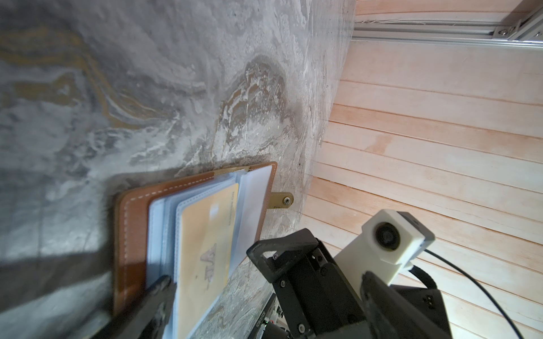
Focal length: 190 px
The camera is separated from the card holder at 131,228 by 78 millimetres.
The estimated depth of the surface at 403,144 from the camera is 582 millimetres.
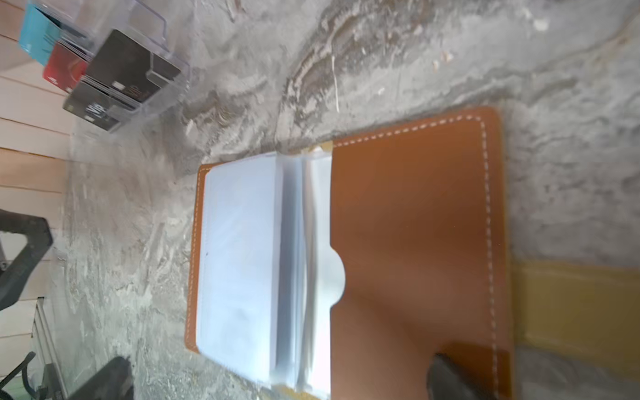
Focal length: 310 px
The camera is separated from the surface at 224,196 by 167 millimetres.
The estimated depth of the surface at 72,328 from the camera is 376 millimetres.
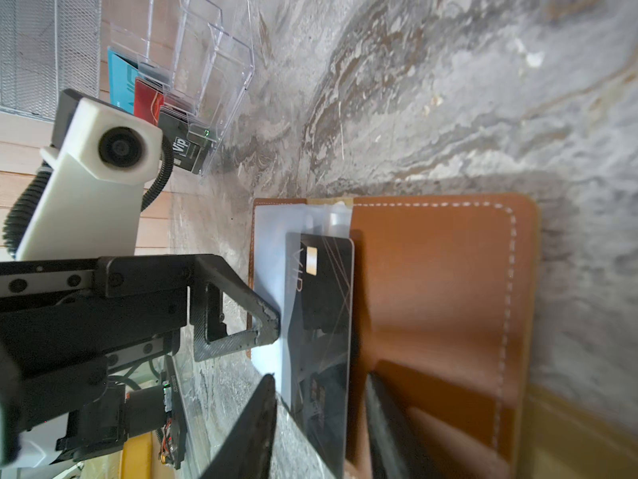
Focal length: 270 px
The camera is separated from the open tan-brown leather card holder at 440,310 by 75 millimetres.
The estimated depth of the gold chip at 312,261 from the camera is 120 millimetres.
